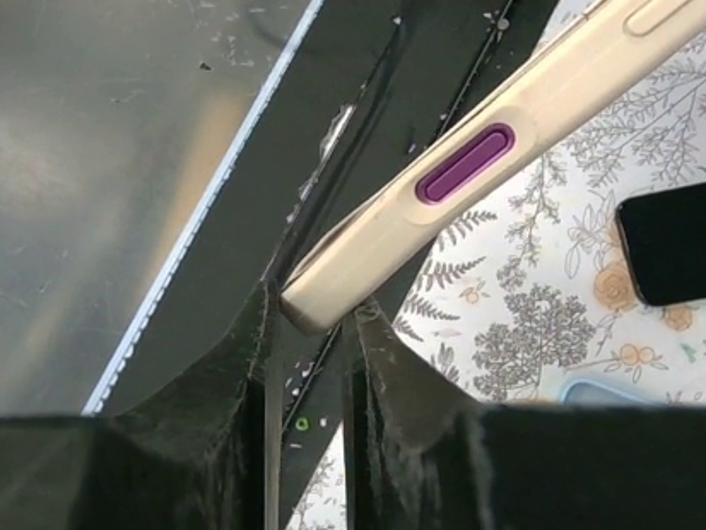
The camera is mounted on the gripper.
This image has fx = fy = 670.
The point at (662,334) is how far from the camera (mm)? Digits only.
429
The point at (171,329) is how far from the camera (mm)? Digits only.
468
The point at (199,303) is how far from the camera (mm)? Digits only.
468
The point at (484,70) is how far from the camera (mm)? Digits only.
464
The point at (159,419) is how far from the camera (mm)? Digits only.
77
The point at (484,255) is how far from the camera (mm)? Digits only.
448
